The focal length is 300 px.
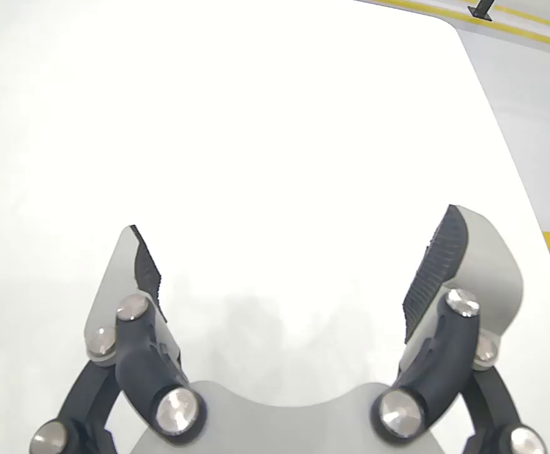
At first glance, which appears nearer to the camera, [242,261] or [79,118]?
[242,261]

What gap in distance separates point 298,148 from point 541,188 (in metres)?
1.363

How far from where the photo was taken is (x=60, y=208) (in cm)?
21.5

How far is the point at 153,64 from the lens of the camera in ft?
0.925

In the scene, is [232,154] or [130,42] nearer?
[232,154]

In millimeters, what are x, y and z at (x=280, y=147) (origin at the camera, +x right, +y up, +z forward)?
(4, 66, 248)

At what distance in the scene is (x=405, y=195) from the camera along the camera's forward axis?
0.769ft

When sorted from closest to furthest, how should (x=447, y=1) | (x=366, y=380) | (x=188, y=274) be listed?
(x=366, y=380) < (x=188, y=274) < (x=447, y=1)

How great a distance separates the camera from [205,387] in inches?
2.73

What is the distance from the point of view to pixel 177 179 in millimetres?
230

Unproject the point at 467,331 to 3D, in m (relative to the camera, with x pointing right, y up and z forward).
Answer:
(0.045, -0.025, 0.070)

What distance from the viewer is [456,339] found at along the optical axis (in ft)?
0.226

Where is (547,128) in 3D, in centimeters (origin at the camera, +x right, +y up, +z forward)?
(128.8, 44.7, 123.3)

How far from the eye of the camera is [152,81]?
0.272 metres

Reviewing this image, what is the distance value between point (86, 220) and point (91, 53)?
186 millimetres

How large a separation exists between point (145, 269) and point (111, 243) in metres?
0.122

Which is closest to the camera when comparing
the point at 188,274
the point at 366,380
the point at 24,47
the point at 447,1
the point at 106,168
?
the point at 366,380

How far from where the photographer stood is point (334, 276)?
0.669 ft

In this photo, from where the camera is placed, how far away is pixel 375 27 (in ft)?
1.113

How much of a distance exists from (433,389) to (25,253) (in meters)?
0.234

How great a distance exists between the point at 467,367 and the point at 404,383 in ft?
0.051

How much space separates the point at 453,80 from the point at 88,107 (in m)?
0.368
